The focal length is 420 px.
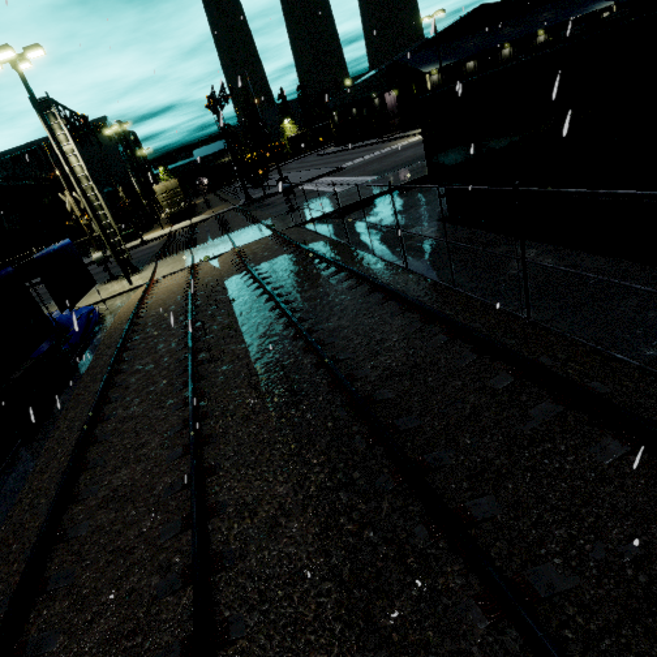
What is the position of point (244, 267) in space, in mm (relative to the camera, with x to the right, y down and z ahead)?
(-3218, -2295, 15734)

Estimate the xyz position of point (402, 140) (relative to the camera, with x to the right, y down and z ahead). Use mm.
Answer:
(8298, -21658, 50143)

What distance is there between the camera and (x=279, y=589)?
3.78 meters

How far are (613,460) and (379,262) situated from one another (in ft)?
27.5

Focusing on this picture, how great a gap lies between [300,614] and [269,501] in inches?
57.3

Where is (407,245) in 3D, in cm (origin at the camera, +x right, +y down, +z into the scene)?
(234, -249, 1301)

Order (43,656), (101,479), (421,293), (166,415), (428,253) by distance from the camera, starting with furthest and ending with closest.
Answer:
1. (428,253)
2. (421,293)
3. (166,415)
4. (101,479)
5. (43,656)

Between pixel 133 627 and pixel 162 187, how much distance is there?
45.3 meters

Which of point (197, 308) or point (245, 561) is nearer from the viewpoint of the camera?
point (245, 561)

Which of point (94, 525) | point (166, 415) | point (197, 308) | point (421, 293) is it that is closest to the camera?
point (94, 525)

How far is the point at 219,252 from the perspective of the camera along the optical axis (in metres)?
20.6

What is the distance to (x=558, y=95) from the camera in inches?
350

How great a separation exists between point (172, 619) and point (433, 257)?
965cm

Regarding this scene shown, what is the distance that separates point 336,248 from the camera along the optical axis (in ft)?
47.4

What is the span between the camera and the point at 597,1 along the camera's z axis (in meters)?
53.4

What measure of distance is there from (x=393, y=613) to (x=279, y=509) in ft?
5.74

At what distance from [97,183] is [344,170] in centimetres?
4596

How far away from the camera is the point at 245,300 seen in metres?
12.3

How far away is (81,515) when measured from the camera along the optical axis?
5420 millimetres

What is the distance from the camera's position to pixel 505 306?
25.2 ft

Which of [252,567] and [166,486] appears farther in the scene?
[166,486]

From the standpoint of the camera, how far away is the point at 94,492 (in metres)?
5.81

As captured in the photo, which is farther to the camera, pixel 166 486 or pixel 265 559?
pixel 166 486
